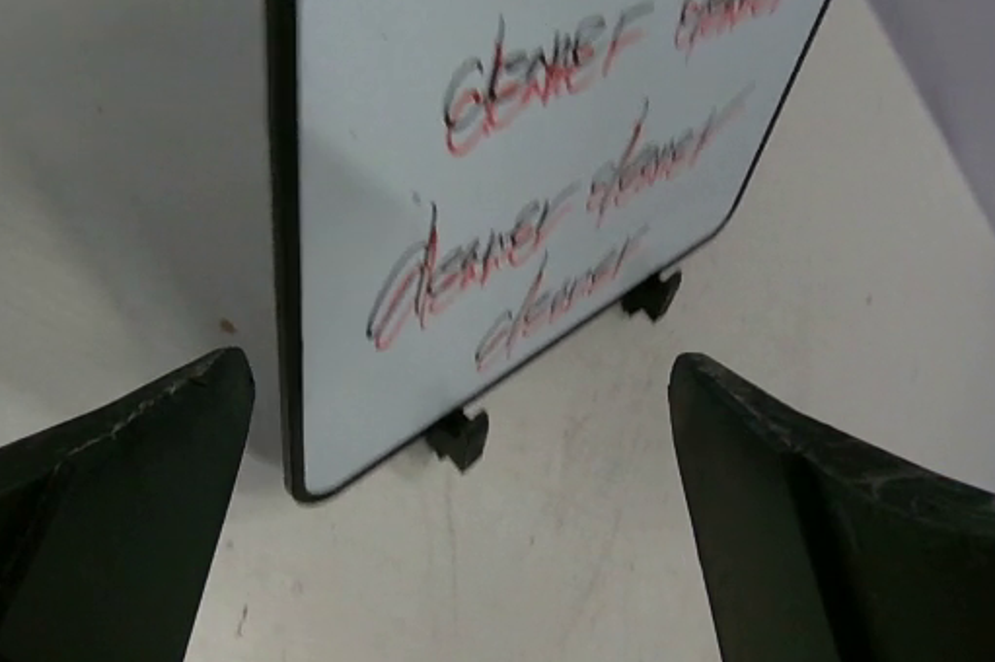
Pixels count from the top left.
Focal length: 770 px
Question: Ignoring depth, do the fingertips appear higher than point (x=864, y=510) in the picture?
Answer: yes

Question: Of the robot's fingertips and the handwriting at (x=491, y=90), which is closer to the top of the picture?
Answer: the handwriting at (x=491, y=90)

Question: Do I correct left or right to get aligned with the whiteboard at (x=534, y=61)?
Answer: right

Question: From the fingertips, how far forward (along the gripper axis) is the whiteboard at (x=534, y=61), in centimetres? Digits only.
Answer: 10.7

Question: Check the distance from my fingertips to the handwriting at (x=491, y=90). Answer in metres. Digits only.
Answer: 0.094

